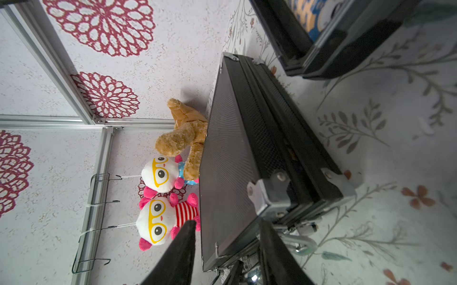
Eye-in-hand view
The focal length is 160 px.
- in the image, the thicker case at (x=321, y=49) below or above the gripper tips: above
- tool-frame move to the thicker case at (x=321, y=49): 2 inches right, 4 inches up and 2 inches forward
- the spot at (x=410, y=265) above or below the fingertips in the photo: below
